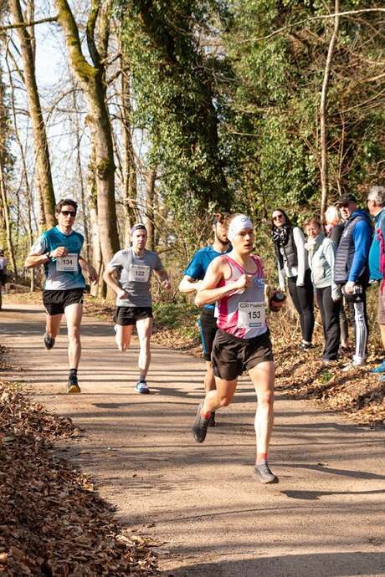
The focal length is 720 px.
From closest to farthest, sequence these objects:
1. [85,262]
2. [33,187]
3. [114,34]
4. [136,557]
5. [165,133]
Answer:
[136,557]
[85,262]
[165,133]
[114,34]
[33,187]

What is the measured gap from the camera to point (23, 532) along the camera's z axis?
432 cm

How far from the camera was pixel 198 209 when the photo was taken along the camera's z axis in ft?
64.5

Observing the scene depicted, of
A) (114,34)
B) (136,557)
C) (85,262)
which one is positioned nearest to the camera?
(136,557)

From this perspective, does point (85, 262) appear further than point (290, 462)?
Yes

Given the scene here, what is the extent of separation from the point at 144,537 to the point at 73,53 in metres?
18.6

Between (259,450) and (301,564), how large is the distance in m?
1.57

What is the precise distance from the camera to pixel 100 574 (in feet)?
13.7

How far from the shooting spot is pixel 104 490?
18.7 ft

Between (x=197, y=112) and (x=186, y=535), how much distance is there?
1590 cm

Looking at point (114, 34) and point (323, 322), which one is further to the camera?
point (114, 34)

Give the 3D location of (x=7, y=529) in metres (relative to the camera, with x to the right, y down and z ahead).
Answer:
(-1.08, 1.41, 4.23)

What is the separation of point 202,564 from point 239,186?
1616 centimetres

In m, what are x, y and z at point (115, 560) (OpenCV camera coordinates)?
(-0.47, 1.66, 4.40)

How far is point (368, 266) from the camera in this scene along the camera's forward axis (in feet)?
31.1

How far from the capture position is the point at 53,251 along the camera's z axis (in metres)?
9.09

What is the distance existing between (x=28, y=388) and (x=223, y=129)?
1197cm

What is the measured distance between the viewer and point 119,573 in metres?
4.25

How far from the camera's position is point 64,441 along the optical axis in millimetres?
7020

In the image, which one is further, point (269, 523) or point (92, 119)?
point (92, 119)

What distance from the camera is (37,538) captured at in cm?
435

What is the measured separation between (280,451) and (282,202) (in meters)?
11.0

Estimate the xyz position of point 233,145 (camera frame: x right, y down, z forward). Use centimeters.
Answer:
(112, -386, 1948)
